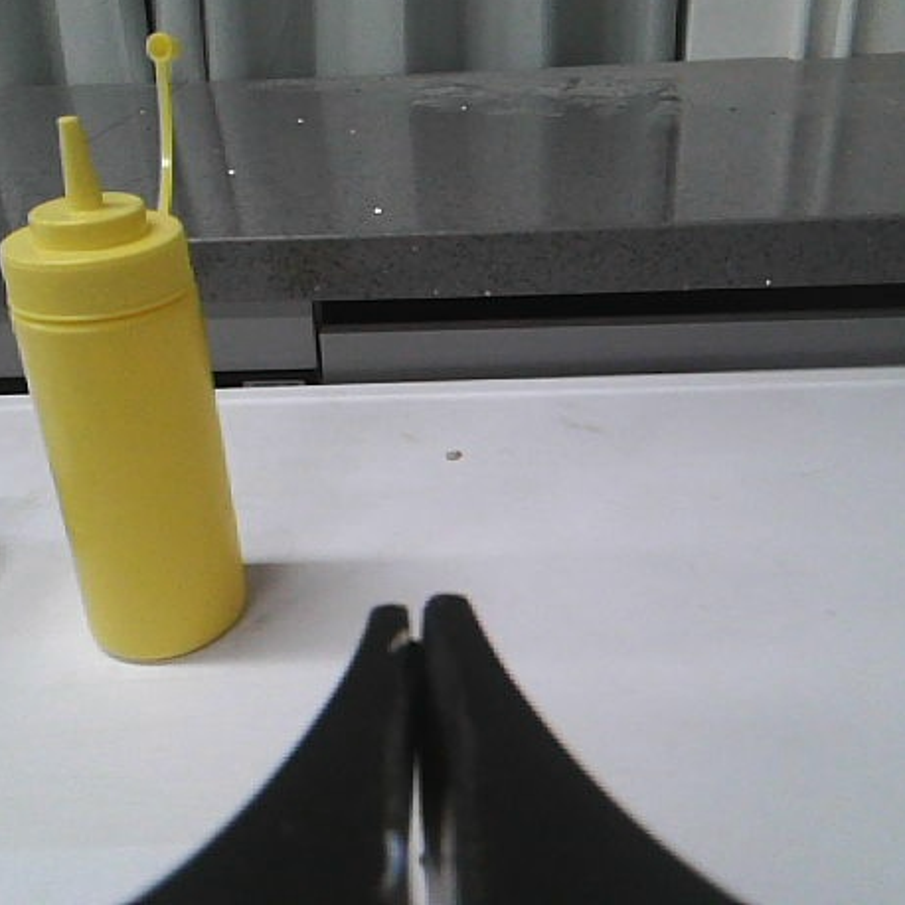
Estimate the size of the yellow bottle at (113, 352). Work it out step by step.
Actual size: about 19.5 cm
Endpoints: (65, 117), (176, 655)
Size in pixels = sqrt((176 - 65)^2 + (655 - 117)^2) = 549 px
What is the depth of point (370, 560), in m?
0.421
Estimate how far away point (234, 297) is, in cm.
55.5
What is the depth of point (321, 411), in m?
0.550
